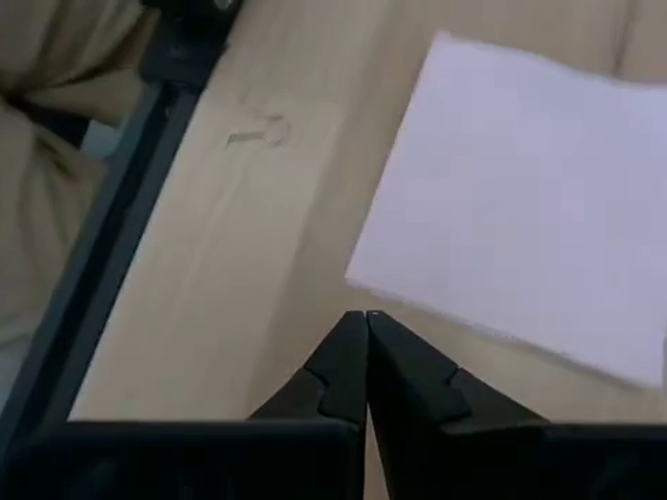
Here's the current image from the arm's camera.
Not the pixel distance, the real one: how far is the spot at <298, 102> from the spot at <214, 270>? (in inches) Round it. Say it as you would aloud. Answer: Two inches
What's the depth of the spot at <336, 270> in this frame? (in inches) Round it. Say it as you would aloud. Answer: Five inches
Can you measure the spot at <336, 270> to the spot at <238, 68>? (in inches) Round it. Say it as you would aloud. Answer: Three inches
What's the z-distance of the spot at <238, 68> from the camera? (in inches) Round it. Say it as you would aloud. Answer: Five inches
